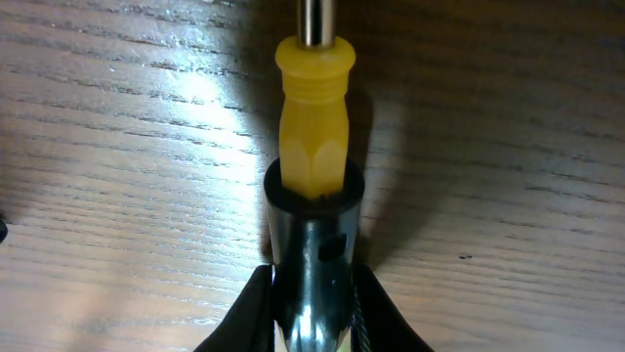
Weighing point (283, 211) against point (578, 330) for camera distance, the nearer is point (283, 211).
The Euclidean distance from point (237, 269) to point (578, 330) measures 12.5 centimeters.
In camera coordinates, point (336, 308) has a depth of 7.3 centimeters.
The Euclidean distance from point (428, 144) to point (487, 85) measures 1.4 centimeters.
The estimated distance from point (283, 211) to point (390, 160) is 2.4 centimeters.
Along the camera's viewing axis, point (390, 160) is 6.5 centimeters out.
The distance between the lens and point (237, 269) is 10.0 centimeters.
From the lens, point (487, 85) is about 5.2 centimeters away.
